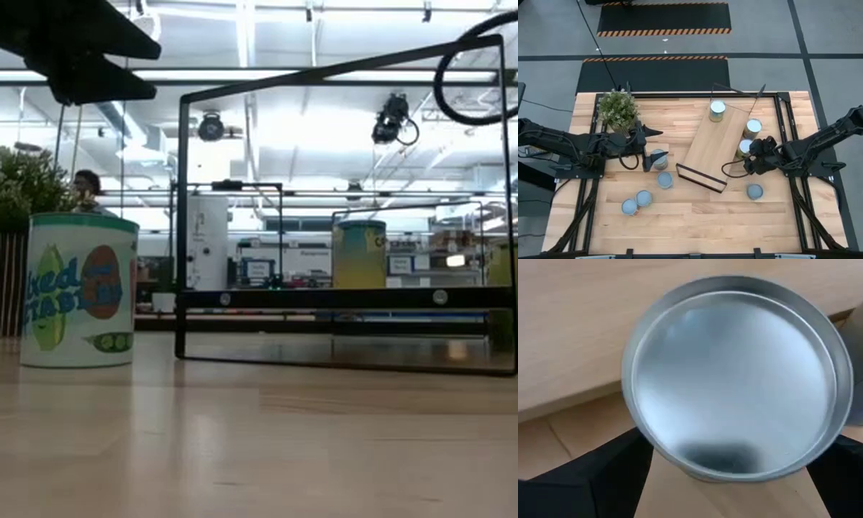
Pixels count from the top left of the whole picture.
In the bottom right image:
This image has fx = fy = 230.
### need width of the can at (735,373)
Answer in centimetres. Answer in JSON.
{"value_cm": 7.8}

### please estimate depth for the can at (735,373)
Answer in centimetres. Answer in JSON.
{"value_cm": 8.2}

